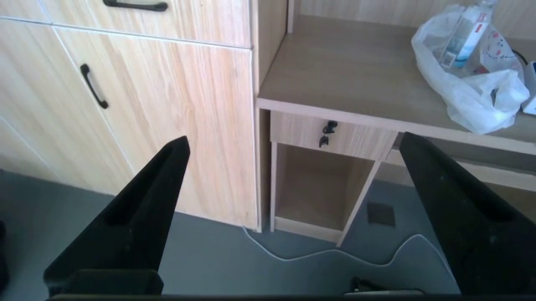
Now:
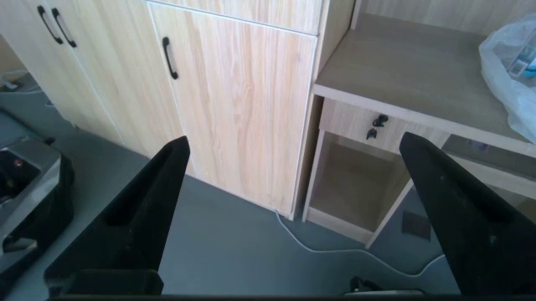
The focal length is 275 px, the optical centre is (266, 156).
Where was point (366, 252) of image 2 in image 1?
[338, 251]
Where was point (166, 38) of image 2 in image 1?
[84, 66]
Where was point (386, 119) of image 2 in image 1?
[335, 124]
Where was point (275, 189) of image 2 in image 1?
[237, 206]
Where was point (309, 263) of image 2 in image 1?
[284, 274]
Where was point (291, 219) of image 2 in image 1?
[259, 231]
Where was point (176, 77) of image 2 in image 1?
[105, 106]
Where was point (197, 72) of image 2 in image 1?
[128, 98]
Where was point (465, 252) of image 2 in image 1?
on the gripper
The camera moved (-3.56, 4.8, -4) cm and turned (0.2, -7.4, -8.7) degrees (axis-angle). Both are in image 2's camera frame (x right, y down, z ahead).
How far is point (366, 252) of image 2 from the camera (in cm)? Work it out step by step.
Match in image 1: (338, 251)
Lens distortion: small
Corrected for the turn = (338, 251) rotated by (-0.2, 7.4, 8.7) degrees = (361, 269)
Disparity in y = 269 - 252 = 17 px
Pixels from centre = 269 - 156 = 113 px
Depth = (focal length × move down - pixels from centre × move ahead) / disparity = (275 × 4.8 - 113 × (-4)) / 17 = (1320 - (-452)) / 17 = 1772 / 17 = 104.2 cm
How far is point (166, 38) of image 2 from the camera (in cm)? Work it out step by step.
Match in image 1: (84, 66)
Lens distortion: small
Corrected for the turn = (84, 66) rotated by (-0.2, 7.4, 8.7) degrees = (145, 51)
Disparity in x = 145 - 166 = -21 px
Pixels from centre = 145 - 266 = -121 px
Depth = (focal length × move right - pixels from centre × move ahead) / disparity = (275 × (-3.56) - (-121) × (-4)) / (-21) = (-979 - 484) / (-21) = -1463 / (-21) = 69.7 cm
